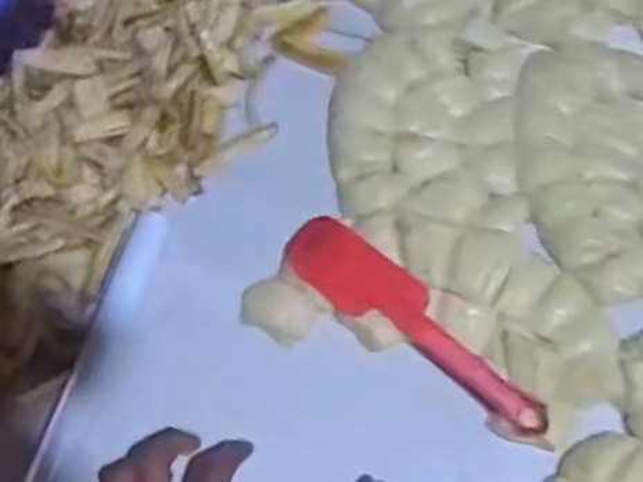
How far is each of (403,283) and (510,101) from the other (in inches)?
6.79

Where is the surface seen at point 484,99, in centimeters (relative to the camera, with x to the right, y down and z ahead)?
(12.2, -10.6, 58.8)

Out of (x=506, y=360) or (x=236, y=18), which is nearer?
(x=506, y=360)

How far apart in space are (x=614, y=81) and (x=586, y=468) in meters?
0.29

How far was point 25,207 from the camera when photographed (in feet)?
1.68

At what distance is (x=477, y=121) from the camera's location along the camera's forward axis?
0.58 meters

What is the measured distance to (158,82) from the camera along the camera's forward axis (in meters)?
0.58

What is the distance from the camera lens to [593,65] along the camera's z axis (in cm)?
59.5

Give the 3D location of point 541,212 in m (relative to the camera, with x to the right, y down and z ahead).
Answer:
(0.157, -0.020, 0.561)

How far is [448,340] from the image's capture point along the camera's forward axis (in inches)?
20.19

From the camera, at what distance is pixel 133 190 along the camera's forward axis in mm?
547

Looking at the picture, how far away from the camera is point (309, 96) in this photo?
661 mm

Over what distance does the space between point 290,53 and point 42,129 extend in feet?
0.62

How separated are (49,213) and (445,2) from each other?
33.9cm

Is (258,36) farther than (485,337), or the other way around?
(258,36)

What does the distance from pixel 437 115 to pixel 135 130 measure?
0.22 m

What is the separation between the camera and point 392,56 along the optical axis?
59.5cm

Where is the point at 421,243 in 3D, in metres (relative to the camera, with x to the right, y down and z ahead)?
(0.069, 0.001, 0.539)

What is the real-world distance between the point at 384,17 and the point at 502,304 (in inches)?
9.47

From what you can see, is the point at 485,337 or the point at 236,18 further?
the point at 236,18

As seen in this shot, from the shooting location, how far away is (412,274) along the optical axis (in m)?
0.52
